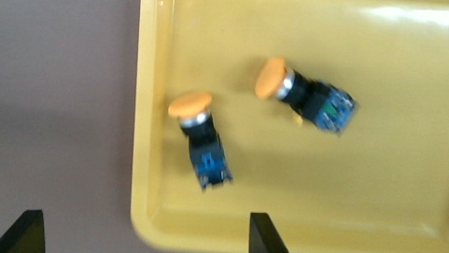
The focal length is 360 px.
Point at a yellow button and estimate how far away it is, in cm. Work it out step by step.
Location: (193, 103)
Endpoints: (169, 113), (211, 97)
Size in pixels = √((211 − 169)² + (113 − 97)²) = 45 px
Physical size ≈ 3.9 cm
Depth = focal length × physical size / size in pixels = 360 × 3.9 / 45 = 31.2 cm
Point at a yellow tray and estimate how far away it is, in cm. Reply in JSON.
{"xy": [373, 196], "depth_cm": 34.6}
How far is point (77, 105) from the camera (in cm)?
34.2
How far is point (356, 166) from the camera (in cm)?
34.1
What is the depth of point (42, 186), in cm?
36.3
